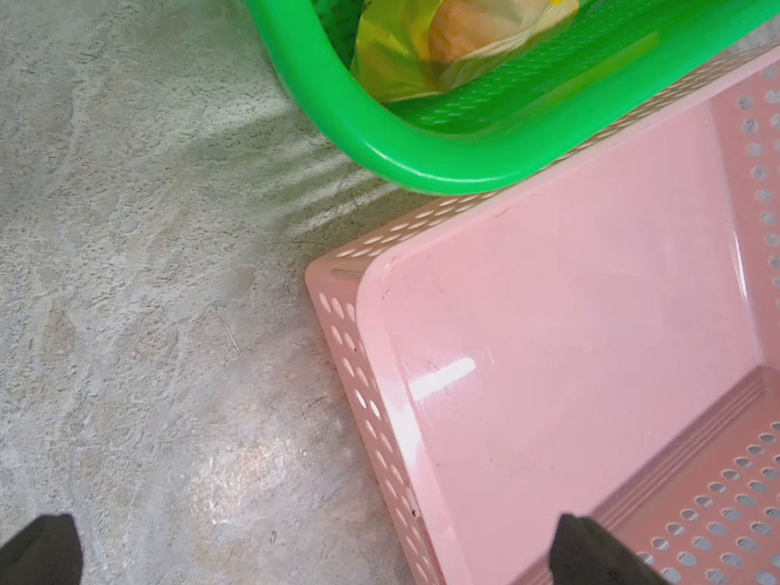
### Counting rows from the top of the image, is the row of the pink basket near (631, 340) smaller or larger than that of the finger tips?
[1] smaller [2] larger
[1] smaller

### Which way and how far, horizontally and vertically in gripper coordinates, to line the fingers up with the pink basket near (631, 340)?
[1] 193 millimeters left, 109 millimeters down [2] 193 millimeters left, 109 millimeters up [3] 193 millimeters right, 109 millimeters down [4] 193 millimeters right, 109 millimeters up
[3] 193 millimeters right, 109 millimeters down

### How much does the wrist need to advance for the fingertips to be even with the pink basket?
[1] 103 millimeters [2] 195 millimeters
[2] 195 millimeters

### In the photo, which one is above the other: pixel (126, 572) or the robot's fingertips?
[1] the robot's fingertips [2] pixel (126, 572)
[1] the robot's fingertips

